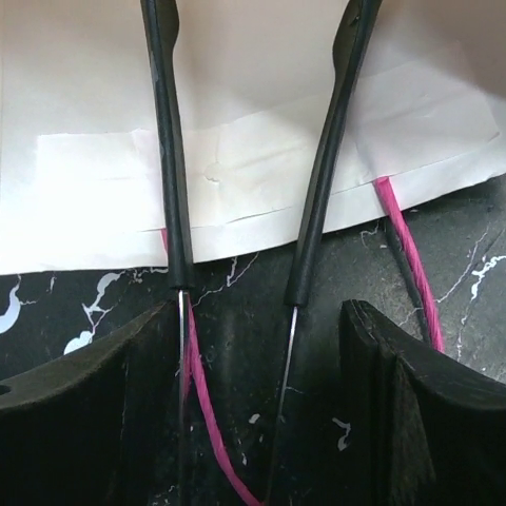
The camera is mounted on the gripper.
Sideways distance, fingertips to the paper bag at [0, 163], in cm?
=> 10.4 centimetres left, approximately.
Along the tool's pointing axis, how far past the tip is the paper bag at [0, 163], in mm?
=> The paper bag at [0, 163] is 64 millimetres ahead.
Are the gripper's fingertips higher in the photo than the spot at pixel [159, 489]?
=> Yes.
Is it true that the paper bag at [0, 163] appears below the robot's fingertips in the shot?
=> No.
